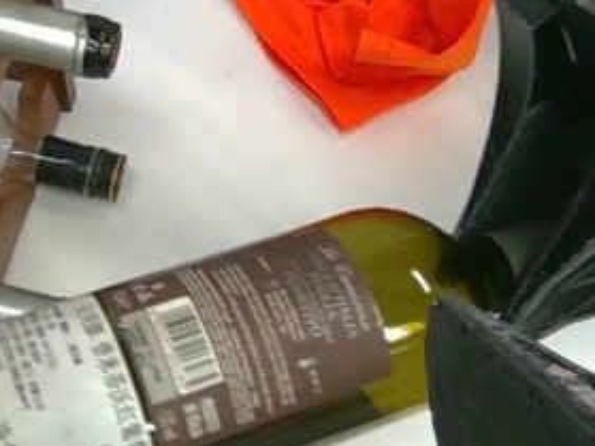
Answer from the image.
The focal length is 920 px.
Find the distance between the spot at x=527, y=436 and the camera.
11.3cm
Between the spot at x=523, y=65 and the spot at x=421, y=50, which is further from where the shot was taken?
The spot at x=421, y=50
How much distance separates the camera from the spot at x=9, y=99?
53.4cm
depth from camera for the spot at x=3, y=109
51.0cm
Please determine how far apart the spot at x=280, y=62 and the spot at x=3, y=109 are.
18.3cm
How far off is the spot at x=280, y=62 from whoever took this picture?
59.7cm
Could you estimate how far the spot at x=233, y=97 is from the camera?
58.7cm
